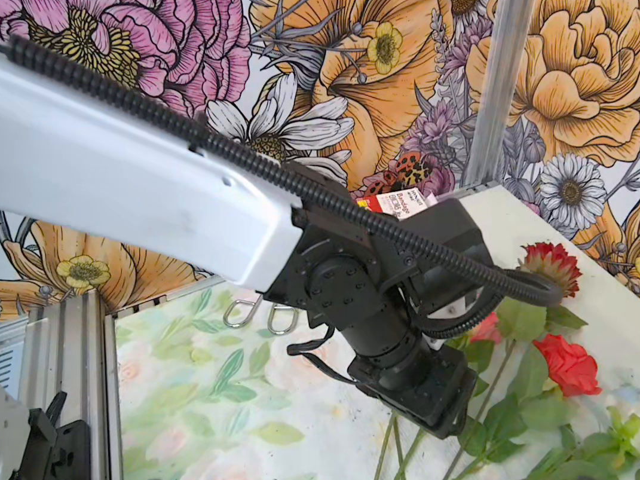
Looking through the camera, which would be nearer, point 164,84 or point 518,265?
point 164,84

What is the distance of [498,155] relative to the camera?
75.0cm

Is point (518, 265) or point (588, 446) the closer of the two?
point (588, 446)

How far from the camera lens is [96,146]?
18.7 cm

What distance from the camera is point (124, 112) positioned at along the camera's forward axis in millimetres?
194

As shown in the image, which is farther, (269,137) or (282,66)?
(269,137)

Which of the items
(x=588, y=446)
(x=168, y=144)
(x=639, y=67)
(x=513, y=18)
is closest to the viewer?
(x=168, y=144)

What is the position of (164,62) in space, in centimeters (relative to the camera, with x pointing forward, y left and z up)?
(49.7, 17.5, 18.7)

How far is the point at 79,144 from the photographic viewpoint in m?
0.185

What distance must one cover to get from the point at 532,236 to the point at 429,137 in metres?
0.237

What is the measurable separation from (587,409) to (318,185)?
0.434m

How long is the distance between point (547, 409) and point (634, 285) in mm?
284

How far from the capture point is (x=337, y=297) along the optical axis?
24.7 centimetres

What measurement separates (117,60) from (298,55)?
20.7cm

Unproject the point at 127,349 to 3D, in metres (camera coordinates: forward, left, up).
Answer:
(0.549, 0.247, -0.136)

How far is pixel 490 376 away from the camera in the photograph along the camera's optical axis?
47.2cm

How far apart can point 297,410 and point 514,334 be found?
0.917ft

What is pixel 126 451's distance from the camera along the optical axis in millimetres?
453

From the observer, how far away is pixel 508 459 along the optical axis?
0.398 m

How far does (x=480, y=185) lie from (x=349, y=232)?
2.108 feet

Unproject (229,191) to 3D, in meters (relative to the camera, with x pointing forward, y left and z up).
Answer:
(0.207, 0.044, 0.021)

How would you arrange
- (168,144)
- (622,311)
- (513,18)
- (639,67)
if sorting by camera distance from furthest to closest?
(513,18), (622,311), (639,67), (168,144)

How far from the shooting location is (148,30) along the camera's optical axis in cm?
47.6
